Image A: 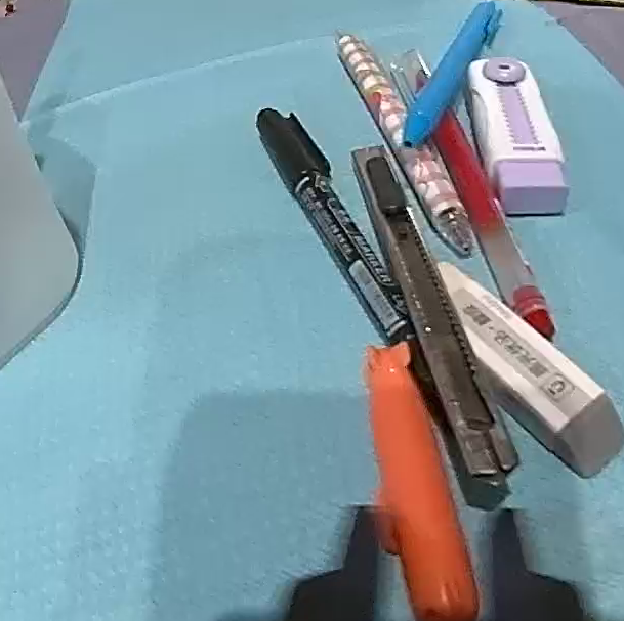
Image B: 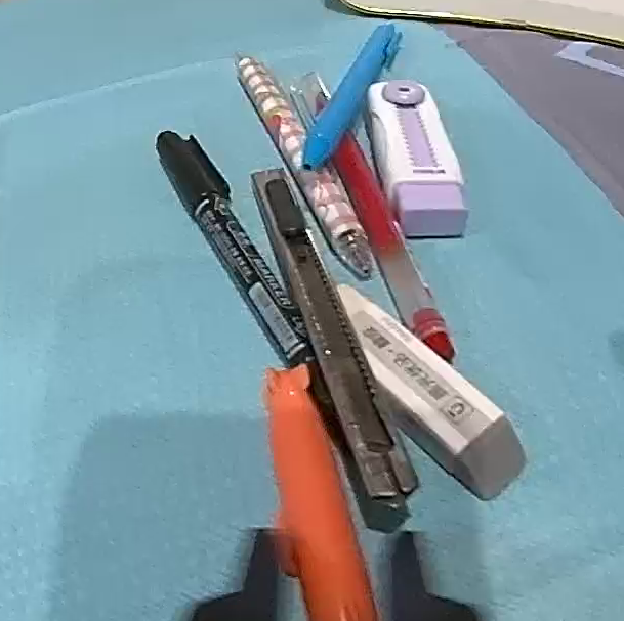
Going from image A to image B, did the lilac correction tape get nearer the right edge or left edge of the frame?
left edge
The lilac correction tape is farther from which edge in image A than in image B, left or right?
left
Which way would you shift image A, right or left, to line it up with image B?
left
